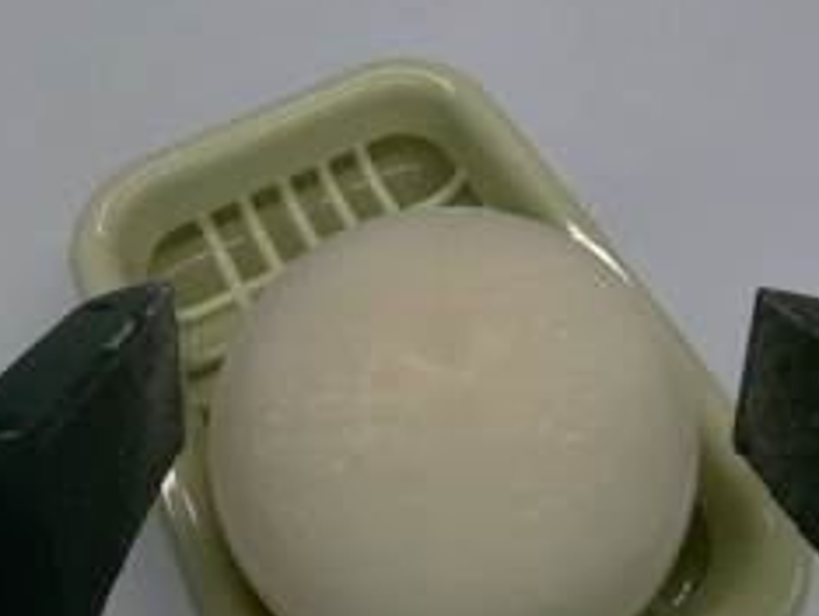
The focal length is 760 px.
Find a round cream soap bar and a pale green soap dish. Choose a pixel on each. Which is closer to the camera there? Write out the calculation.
Round cream soap bar: pixel (453, 456), depth ~ 9.4 cm
Pale green soap dish: pixel (393, 138), depth ~ 15.7 cm
Compare the depths: 9.4 < 15.7
Answer: round cream soap bar
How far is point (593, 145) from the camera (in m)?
0.181
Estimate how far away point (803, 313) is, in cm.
8.4
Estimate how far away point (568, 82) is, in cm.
19.1
